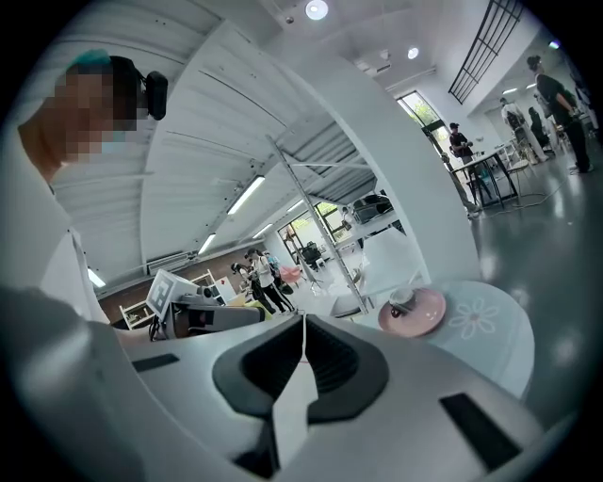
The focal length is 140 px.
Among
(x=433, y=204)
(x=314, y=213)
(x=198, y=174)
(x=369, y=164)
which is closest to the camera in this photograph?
(x=433, y=204)

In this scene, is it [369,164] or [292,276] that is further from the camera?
[292,276]

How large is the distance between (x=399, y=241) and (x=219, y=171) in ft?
9.738

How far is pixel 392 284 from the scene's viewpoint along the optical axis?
2.877 ft

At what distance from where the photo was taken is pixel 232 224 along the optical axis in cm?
429.0

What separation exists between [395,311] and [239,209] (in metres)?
4.111

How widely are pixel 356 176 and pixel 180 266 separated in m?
5.640

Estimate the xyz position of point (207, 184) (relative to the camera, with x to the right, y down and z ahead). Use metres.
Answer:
(-1.745, -1.107, 2.203)

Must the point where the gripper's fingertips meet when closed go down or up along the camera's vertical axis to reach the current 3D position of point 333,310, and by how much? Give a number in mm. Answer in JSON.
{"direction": "down", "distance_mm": 640}

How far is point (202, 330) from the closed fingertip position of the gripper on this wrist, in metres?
0.164

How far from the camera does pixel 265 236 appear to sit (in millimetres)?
5277

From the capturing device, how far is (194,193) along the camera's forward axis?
7.203 ft

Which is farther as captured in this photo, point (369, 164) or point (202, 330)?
point (369, 164)

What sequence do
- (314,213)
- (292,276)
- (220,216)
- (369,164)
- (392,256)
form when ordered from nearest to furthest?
(369,164)
(314,213)
(392,256)
(220,216)
(292,276)

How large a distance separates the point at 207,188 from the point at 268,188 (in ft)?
5.116

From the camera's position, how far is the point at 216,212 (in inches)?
125.80

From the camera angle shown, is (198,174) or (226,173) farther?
(226,173)

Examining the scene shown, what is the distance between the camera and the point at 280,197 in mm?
4356

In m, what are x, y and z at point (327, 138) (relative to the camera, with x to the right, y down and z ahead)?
(0.225, -0.983, 1.134)

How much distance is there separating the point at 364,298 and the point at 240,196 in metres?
2.695

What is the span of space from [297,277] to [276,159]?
3484 millimetres

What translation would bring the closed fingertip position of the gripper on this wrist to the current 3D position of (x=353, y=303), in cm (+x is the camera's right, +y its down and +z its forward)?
(51.5, 54.2, 121.8)

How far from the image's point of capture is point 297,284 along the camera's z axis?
4.787 metres

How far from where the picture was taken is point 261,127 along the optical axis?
172.0 cm

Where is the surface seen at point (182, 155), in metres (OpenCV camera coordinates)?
(-1.638, -1.204, 1.392)

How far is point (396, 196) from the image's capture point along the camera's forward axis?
510 mm

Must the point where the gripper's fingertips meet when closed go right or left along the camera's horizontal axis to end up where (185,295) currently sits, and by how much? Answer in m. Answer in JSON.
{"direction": "left", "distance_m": 0.182}
